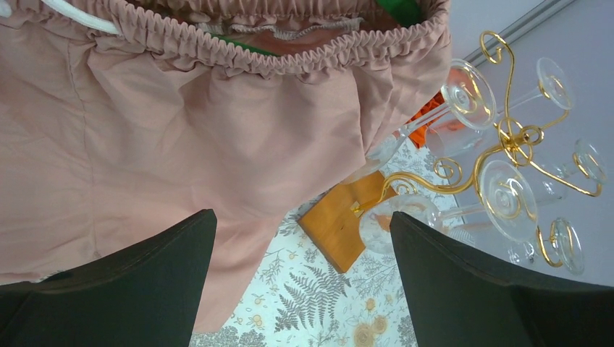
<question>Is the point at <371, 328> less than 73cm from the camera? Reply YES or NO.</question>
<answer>YES</answer>
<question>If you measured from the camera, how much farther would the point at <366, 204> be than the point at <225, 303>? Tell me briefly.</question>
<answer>Approximately 17.3cm.</answer>
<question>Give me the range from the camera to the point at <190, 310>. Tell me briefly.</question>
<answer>The camera is 11.8cm from the point at <190, 310>.</answer>
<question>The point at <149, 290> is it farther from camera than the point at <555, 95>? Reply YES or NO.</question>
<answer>NO</answer>
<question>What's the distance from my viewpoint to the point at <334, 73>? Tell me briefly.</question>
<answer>The depth is 17.0cm.</answer>
